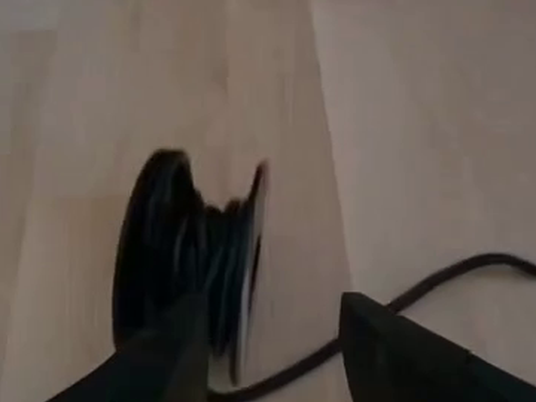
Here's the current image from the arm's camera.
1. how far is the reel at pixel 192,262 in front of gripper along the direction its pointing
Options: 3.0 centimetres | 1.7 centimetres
3.0 centimetres
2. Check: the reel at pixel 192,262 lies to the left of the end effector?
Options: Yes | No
Yes
